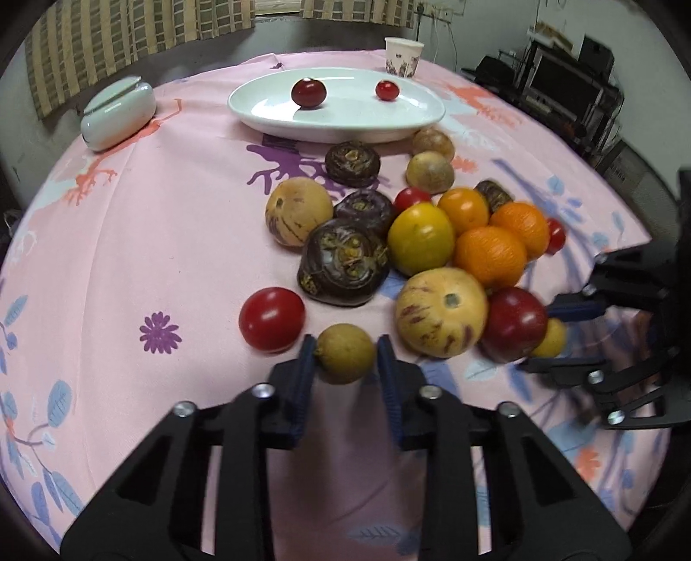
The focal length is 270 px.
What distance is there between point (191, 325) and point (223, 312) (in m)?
0.02

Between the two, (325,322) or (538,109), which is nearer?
(325,322)

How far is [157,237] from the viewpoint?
15.5 centimetres

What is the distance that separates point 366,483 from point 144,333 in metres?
0.14

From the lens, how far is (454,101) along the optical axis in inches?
13.56

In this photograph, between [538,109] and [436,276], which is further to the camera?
[538,109]

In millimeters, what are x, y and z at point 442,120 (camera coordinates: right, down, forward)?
(129, -205, 296)

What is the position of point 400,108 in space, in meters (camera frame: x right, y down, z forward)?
(0.073, -0.217, 0.294)

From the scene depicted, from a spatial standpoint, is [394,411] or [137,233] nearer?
[394,411]

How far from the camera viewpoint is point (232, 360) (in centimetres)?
11.7

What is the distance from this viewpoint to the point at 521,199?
215 mm

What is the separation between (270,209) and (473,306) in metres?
0.12

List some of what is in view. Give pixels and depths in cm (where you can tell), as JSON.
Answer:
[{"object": "computer monitor", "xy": [561, 86]}, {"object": "paper cup", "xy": [402, 56], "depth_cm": 34.3}, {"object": "small tan fruit", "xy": [344, 353], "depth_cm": 10.6}, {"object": "white lidded pot", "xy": [118, 113]}, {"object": "white oval plate", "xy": [337, 123]}]

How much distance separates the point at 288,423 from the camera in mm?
69

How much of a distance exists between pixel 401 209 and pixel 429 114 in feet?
0.62

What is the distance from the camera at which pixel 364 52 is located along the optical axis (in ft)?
1.65

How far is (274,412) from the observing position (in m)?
0.07

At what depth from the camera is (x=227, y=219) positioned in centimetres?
16.9
